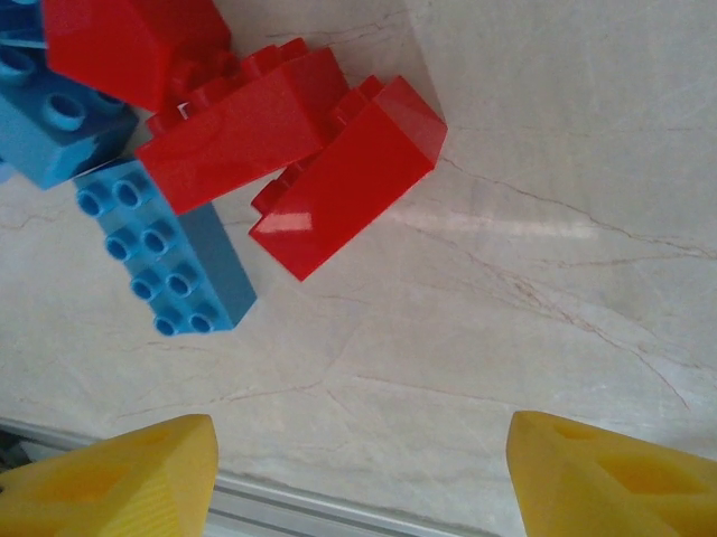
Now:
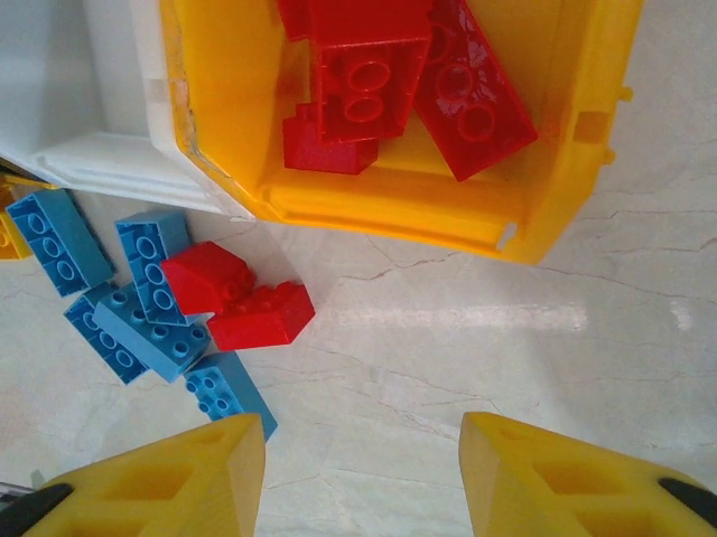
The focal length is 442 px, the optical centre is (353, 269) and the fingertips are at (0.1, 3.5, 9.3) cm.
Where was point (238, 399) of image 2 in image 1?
[187, 238]
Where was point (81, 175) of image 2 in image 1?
out of view
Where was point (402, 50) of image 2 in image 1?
out of view
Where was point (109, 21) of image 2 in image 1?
out of view
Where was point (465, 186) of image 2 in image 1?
out of view
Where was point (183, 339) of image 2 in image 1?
[70, 92]
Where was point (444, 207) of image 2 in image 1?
out of view
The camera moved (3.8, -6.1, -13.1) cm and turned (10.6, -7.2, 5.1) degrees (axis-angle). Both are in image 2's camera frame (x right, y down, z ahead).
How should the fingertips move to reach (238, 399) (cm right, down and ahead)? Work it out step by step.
Same point in image 1: (187, 238)
Lens distortion: small
Without the rotation = (187, 238) rotated by (-10.6, 7.2, -5.1) degrees = (249, 332)
Shift in y = 332 - 399 = -67 px
Pixels from centre = 332 - 269 = 63 px
Depth = (focal length * move down - pixels from centre * move ahead) / shift = (442 * (-6.1) - 63 * (-13.1)) / (-67) = (-2696.2 - (-825.3)) / (-67) = -1870.9 / (-67) = 27.9 cm
Right of the camera = (x - centre x) * depth / focal length = (238 - 353) * 27.9 / 442 = -7.3 cm
Down from the camera = (y - centre y) * depth / focal length = (399 - 269) * 27.9 / 442 = 8.2 cm
From the fingertips = (right, down, depth) - fingertips = (-7.3, 8.2, 27.9) - (0.1, 3.5, 9.3) = (-7.4, 4.7, 18.6) cm
Is that point where the fingertips would close? no
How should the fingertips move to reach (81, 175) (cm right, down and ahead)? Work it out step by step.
Same point in image 1: out of view, so can't triangulate
Depth by eye: about 21.0 cm
Right of the camera: about -13.1 cm
Down from the camera: about -4.6 cm
From the fingertips = (right, down, depth) - fingertips = (-13.1, -4.6, 21.0) - (0.1, 3.5, 9.3) = (-13.2, -8.1, 11.7) cm
Is that point where the fingertips would close? no
